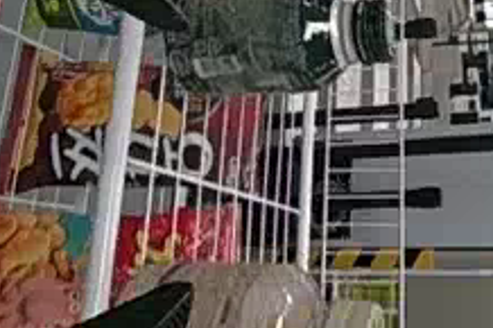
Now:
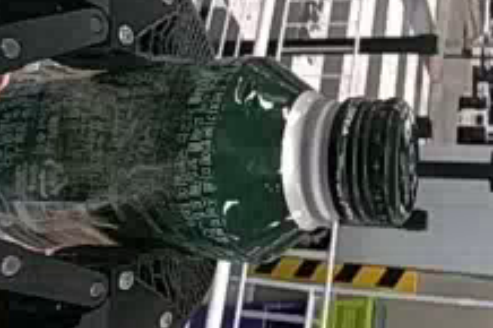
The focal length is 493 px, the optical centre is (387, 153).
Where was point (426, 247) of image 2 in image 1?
[440, 223]
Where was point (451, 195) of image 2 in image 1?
[461, 170]
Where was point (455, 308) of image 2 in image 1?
[473, 281]
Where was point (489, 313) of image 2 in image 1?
out of view
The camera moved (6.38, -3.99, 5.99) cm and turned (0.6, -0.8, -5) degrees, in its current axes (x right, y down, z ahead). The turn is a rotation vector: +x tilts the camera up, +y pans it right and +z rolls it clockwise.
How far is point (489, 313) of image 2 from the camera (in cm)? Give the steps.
Same point in image 1: out of view, so can't triangulate
Depth ≈ 192.6 cm
